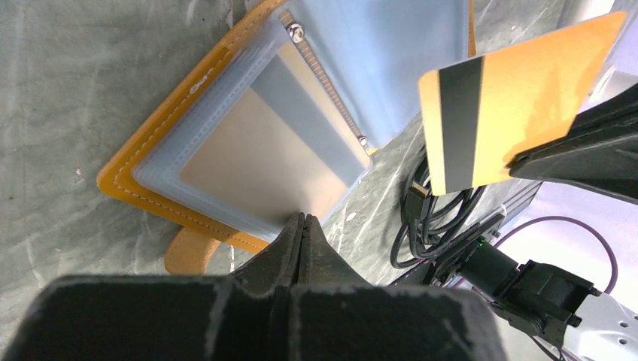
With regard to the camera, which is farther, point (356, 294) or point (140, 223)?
point (140, 223)

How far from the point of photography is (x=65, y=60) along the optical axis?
0.262 feet

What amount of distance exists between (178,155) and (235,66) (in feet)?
0.102

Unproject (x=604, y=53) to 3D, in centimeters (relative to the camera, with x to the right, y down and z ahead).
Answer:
(8.6, -3.9, 9.6)

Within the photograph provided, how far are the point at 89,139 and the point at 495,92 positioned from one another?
126 mm

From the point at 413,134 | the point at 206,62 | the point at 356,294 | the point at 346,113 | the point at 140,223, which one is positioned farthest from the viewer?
the point at 413,134

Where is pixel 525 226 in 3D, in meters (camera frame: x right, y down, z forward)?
(0.443, 0.094, 0.688)

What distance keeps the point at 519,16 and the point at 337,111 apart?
18.0 cm

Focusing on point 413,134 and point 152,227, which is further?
point 413,134

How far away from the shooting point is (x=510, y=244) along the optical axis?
28.51 inches

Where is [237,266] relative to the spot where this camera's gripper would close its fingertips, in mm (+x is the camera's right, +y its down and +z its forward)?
(-35, 25, 16)

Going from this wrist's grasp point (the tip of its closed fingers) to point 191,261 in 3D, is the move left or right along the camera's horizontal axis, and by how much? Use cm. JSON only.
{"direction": "left", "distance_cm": 4.7}

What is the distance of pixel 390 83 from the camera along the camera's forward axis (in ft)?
0.472

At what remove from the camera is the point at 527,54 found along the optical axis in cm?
9.4

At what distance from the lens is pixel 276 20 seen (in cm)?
9.8

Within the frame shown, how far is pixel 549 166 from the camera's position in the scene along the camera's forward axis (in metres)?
0.137

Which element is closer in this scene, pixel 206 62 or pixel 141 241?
pixel 206 62

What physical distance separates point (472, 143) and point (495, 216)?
45.1 centimetres

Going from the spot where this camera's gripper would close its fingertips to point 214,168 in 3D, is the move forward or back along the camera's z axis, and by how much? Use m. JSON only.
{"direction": "back", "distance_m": 0.044}

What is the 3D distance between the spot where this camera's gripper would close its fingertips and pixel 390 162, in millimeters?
86

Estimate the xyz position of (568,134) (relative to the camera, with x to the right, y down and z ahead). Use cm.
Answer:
(10.1, -1.9, 12.9)

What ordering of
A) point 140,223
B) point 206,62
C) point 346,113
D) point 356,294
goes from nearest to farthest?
point 356,294 < point 206,62 < point 140,223 < point 346,113

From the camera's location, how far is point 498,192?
1.476 feet

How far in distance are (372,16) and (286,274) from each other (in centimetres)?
9.5

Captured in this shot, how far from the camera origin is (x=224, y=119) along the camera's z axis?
9.8cm

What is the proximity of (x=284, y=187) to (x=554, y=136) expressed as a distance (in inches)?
4.34

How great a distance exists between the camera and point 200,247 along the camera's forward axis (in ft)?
0.446
